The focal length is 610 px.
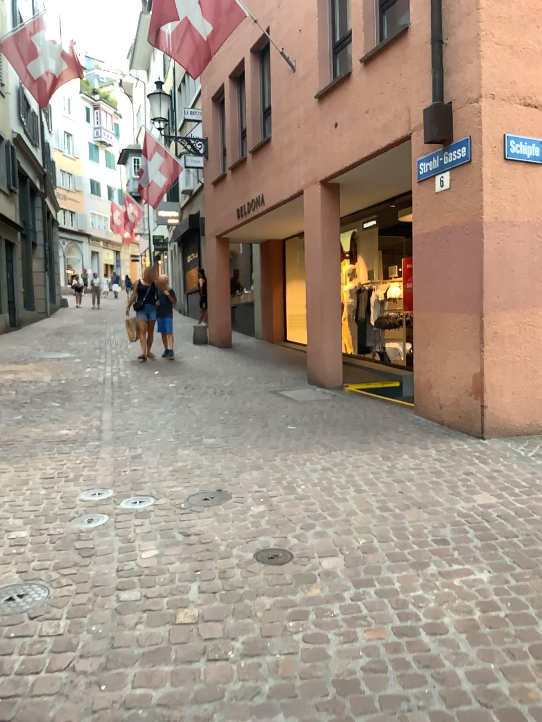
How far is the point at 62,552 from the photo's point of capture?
3006 millimetres

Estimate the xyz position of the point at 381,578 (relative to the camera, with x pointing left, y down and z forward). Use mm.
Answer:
(-490, 993, 2674)

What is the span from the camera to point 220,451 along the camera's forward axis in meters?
4.82

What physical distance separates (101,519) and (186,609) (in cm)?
115

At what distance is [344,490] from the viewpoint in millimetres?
3846

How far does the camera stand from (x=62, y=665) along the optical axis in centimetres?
211

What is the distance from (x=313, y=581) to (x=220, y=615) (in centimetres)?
47

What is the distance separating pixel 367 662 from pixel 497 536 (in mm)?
1312

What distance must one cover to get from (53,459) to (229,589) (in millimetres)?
2386

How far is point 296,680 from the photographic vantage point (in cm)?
200

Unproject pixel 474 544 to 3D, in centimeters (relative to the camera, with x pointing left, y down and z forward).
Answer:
(-101, 94, 299)

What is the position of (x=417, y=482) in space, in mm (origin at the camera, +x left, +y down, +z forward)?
(-968, 846, 3969)

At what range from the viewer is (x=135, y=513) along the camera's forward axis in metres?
3.53

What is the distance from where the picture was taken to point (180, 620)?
2.38 metres

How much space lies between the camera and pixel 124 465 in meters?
4.43

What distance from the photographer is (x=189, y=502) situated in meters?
3.71
